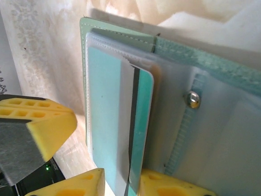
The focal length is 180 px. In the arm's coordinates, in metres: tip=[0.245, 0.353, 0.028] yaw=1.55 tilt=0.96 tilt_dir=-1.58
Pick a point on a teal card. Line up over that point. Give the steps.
Teal card: pixel (143, 113)
Spot straight below the gripper: (125, 174)
Offset right in the image ≈ 0.009 m
Offset up in the image ≈ 0.040 m
Image right, in the arm's axes = (cos(yaw), sin(yaw)) = (cos(1.55), sin(1.55)) = (0.021, 1.000)
Image up, in the arm's axes = (-sin(yaw), cos(yaw)) = (-1.000, 0.021)
Move = offset right × image right + offset up × image up = 0.009 × (0.021, 1.000) + 0.040 × (-1.000, 0.021) = (-0.040, 0.010) m
Goal = tip + move = (0.245, 0.353) + (-0.040, 0.010) = (0.205, 0.363) m
Distance to move = √((-0.040)² + 0.010²) = 0.041 m
Lined up before moving (within 0.02 m)? 0.041 ≥ 0.02, so no
